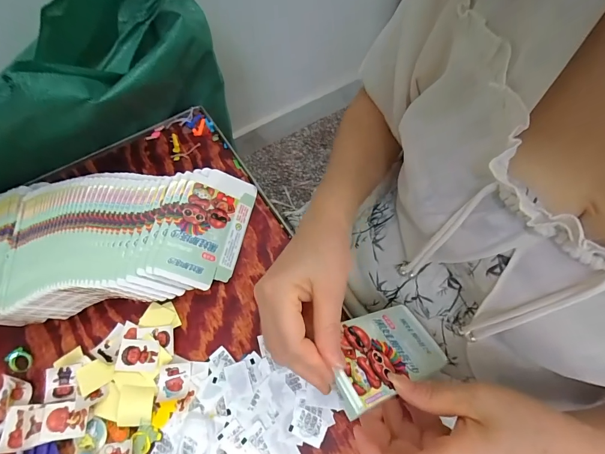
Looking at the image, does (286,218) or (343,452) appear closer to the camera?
(343,452)

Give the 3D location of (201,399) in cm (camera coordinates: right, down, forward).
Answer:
(-10.0, 16.9, 32.6)

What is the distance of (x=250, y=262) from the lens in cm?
39.5

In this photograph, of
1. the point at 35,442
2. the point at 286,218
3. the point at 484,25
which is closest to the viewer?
the point at 484,25

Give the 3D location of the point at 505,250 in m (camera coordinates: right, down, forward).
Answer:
(0.136, 0.016, 0.245)

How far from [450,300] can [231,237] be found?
0.24 metres

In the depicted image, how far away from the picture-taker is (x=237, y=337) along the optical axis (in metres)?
0.36

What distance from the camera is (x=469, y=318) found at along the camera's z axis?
33.8cm

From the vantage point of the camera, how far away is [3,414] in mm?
312

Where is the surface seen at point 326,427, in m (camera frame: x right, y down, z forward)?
(0.021, 0.188, 0.324)

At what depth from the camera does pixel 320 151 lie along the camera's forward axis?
1.22m

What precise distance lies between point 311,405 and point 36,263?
0.995ft

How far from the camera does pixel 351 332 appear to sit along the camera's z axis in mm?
295

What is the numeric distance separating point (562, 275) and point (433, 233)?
0.281 ft

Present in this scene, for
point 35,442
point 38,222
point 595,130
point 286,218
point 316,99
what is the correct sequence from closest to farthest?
point 595,130
point 35,442
point 38,222
point 286,218
point 316,99

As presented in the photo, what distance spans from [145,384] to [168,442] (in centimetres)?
5.7

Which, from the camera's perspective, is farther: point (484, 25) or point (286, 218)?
point (286, 218)

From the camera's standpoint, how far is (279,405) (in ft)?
1.07

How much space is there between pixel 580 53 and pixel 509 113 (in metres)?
0.04

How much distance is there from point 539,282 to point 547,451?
0.350 feet

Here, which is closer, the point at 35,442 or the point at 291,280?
the point at 291,280

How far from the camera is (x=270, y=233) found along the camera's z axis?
1.335ft

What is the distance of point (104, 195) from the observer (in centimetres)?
37.1
